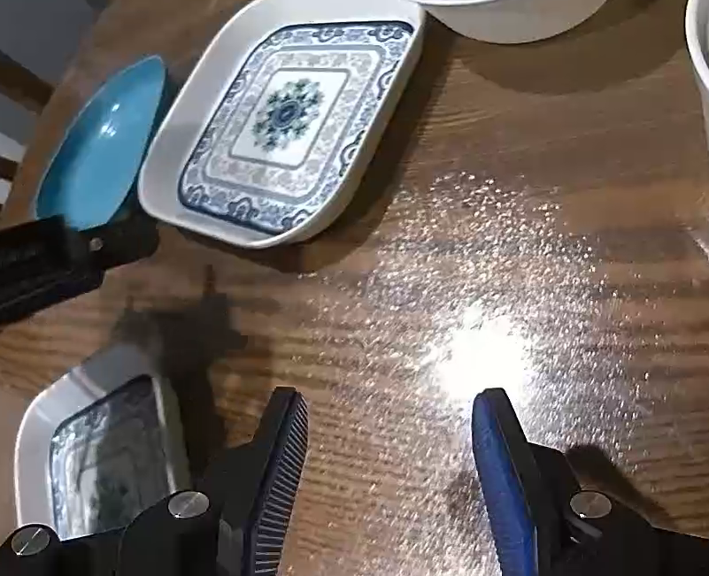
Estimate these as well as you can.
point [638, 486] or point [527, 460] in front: point [527, 460]
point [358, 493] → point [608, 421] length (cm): 8
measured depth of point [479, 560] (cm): 15
